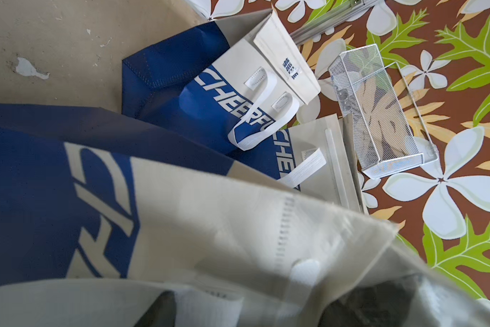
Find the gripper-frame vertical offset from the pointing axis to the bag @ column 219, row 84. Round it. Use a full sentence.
The up/down move of the end effector in its own frame that lines it up with the bag @ column 219, row 84 is 4 centimetres up.
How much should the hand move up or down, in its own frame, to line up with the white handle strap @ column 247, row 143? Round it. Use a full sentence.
The gripper's vertical error to the white handle strap @ column 247, row 143, expressed in its own frame, is 6 centimetres down.
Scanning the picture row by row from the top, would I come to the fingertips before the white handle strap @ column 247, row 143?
Nope.
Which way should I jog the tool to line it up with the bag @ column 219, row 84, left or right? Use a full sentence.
Compared with the jaws, the bag @ column 219, row 84 is off to the left.
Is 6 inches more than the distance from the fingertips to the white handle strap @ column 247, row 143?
nope
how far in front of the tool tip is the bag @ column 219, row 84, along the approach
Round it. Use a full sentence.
Along the tool axis, the bag @ column 219, row 84 sits beyond the tool tip by 25 centimetres.
